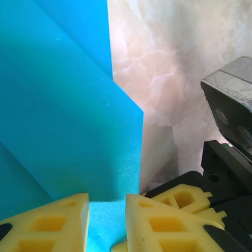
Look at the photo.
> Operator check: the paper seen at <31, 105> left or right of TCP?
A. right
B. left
B
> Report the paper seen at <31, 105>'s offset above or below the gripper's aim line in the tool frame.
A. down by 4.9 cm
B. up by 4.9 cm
B
